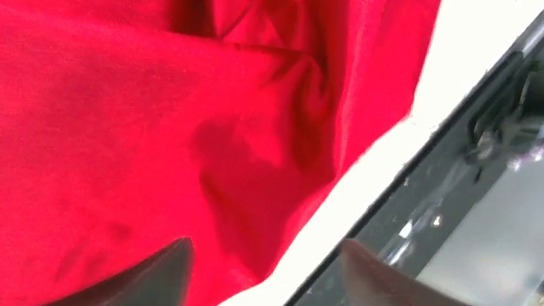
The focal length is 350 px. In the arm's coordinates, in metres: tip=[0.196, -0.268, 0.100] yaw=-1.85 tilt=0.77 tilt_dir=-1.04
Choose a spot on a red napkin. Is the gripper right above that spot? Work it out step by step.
Red napkin: at (165, 111)
Spot straight below the gripper: (195, 195)
Gap right in the picture: about -0.013 m
Gap up in the picture: about 0.050 m
Picture right, in the arm's axes = (cos(yaw), sin(yaw)) = (cos(-1.85), sin(-1.85)) = (-0.276, -0.961)
Picture up, in the arm's axes = (-sin(yaw), cos(yaw)) = (0.961, -0.276)
Move = gap right * picture right + gap up * picture up = -0.013 * (-0.276, -0.961) + 0.050 * (0.961, -0.276) = (0.052, -0.001) m
Target = tip + move = (0.196, -0.268) + (0.052, -0.001) = (0.248, -0.269) m
Length of the move = sqrt(0.052^2 + (-0.001)^2) = 0.052 m
Lined up (within 0.02 m)? 0.052 >= 0.02, so no
